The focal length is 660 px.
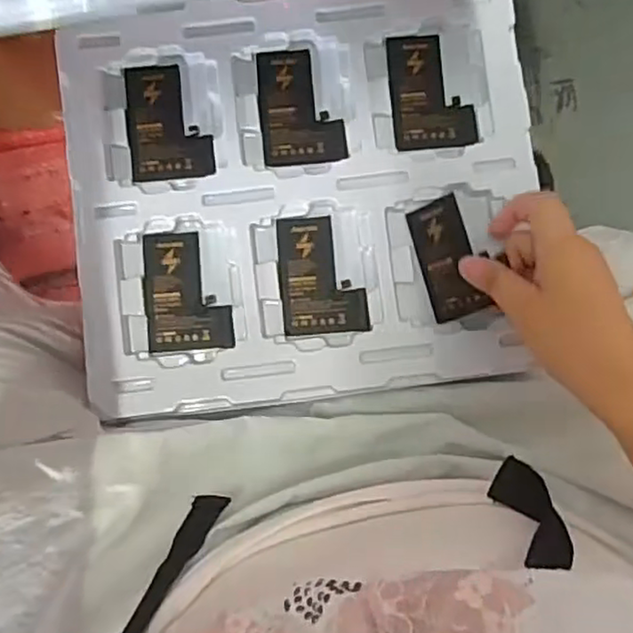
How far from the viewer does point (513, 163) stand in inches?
17.78

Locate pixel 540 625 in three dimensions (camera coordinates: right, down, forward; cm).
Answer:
(7.0, 9.6, 20.5)

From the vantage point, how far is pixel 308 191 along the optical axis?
45.6 centimetres

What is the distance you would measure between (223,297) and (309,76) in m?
0.17

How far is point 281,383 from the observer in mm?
440

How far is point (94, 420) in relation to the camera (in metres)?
0.43

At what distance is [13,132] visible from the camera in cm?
94.5

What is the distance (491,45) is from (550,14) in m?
0.67

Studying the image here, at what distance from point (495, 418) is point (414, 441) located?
0.180 feet

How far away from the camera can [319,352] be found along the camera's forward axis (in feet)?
1.45

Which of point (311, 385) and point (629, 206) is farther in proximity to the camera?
point (629, 206)

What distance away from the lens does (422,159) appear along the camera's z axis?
1.488 feet

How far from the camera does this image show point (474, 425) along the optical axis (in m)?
0.43

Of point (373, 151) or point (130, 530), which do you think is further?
point (373, 151)

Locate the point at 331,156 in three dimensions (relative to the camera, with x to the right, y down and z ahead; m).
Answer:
(0.010, -0.112, 0.459)

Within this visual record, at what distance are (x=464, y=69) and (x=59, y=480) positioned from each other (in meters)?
0.38

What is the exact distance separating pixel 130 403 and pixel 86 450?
0.05 m

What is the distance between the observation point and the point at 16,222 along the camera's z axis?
0.98 m

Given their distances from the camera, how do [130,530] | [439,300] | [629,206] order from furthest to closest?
1. [629,206]
2. [439,300]
3. [130,530]

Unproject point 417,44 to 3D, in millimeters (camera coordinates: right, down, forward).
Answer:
(71, -192, 467)

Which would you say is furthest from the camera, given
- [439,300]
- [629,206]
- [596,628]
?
[629,206]

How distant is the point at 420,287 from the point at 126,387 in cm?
20.8

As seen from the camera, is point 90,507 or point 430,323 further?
point 430,323
